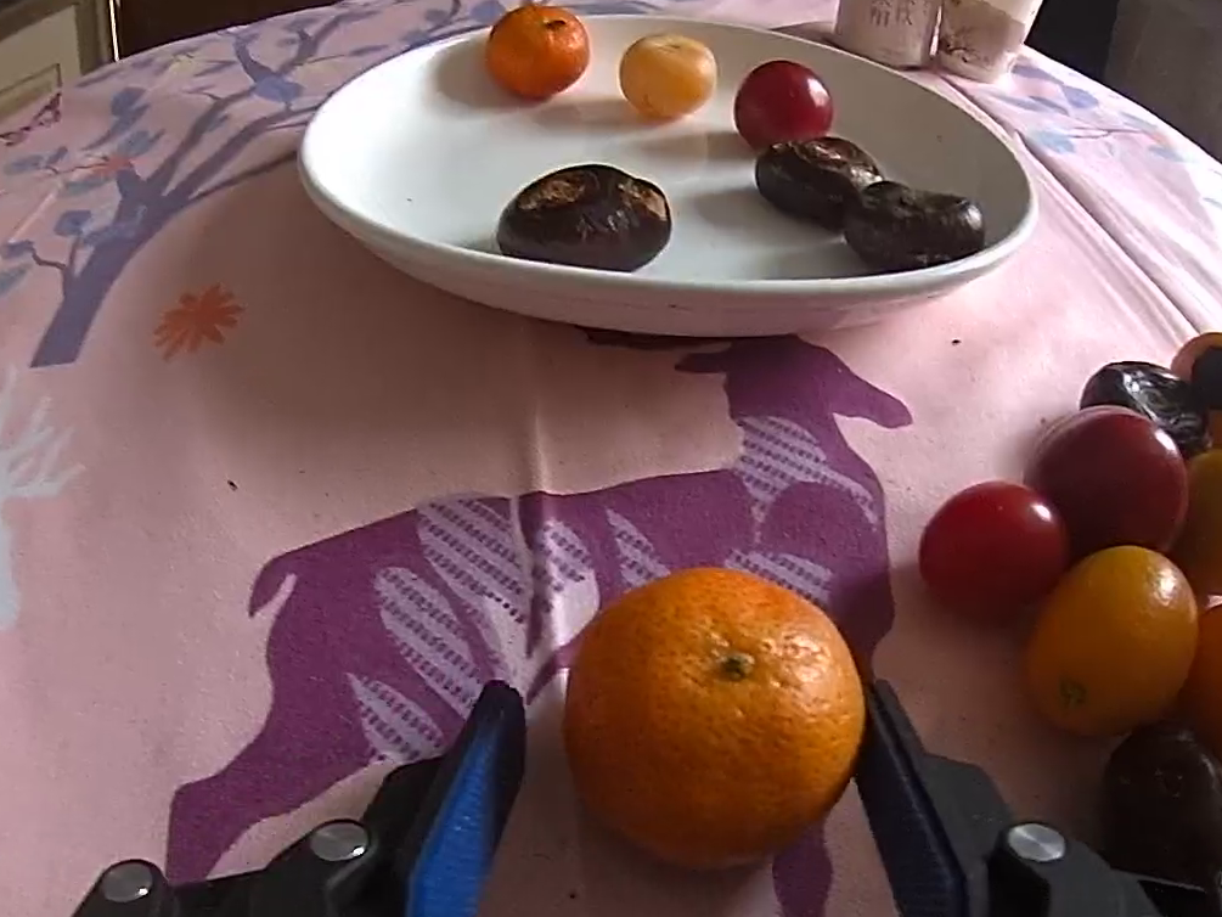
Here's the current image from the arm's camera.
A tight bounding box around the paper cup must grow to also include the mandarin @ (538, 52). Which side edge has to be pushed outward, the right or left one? Left.
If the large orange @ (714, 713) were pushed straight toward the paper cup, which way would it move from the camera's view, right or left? Right.
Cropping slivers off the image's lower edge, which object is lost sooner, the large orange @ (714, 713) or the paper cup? The large orange.
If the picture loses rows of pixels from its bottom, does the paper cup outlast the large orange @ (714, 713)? Yes.
